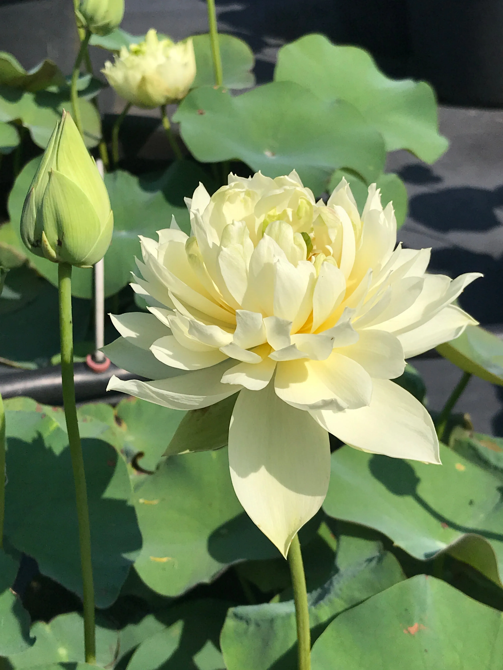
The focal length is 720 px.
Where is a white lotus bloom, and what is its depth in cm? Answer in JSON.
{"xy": [288, 335], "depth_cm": 31.5}
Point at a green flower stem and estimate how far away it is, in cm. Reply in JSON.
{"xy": [74, 450], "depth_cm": 33.8}
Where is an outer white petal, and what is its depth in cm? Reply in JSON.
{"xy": [277, 464], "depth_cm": 33.4}
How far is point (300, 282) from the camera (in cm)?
31.8
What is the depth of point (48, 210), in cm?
31.8
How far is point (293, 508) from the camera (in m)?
0.327
